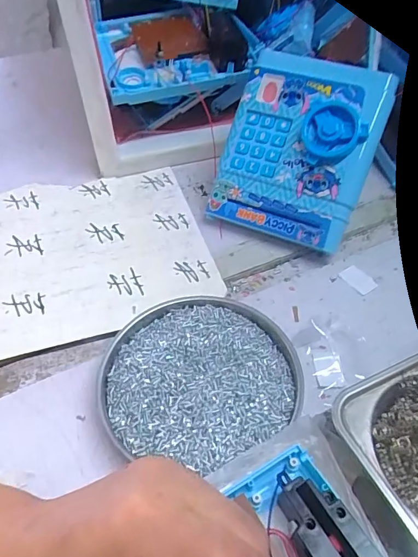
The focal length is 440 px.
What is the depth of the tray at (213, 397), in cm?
30.9
